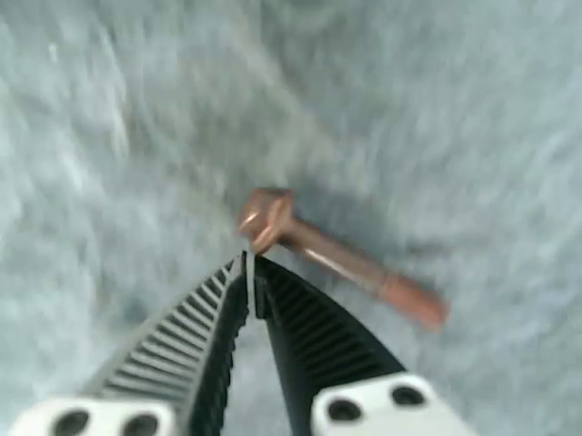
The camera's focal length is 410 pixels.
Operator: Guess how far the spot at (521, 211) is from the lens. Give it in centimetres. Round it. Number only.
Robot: 12
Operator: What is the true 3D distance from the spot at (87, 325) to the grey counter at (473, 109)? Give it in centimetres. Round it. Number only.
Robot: 13
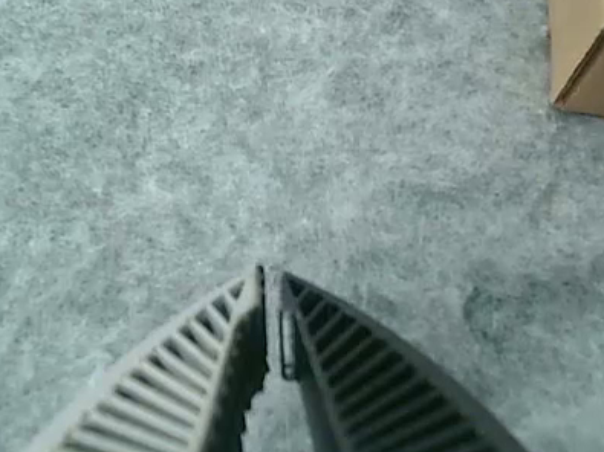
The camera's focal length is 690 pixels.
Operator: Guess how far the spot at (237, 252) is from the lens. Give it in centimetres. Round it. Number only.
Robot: 18
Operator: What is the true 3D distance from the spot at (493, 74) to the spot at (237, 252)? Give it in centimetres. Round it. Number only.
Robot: 10
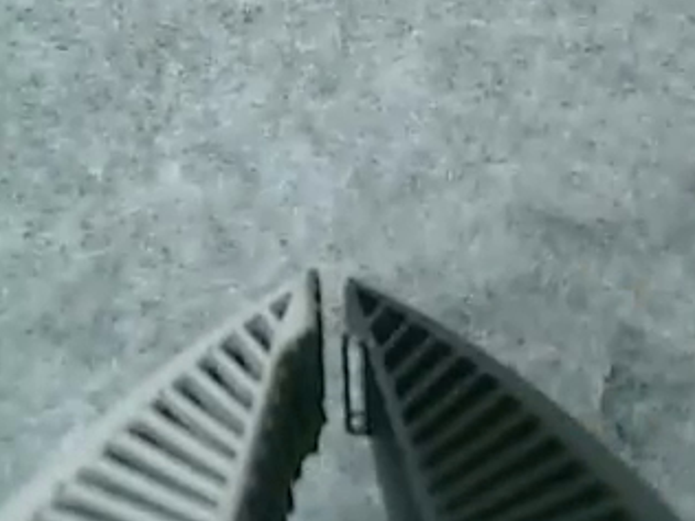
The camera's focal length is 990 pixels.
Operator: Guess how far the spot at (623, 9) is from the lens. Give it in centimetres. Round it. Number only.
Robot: 22
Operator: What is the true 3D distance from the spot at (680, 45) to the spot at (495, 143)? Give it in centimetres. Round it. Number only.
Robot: 5
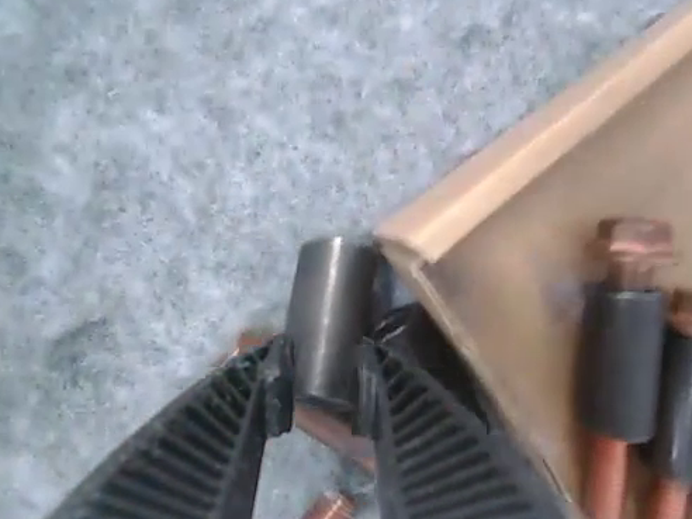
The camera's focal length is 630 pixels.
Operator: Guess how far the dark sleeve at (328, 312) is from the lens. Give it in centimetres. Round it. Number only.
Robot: 13
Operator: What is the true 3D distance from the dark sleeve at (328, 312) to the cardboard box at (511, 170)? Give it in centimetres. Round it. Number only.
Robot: 4
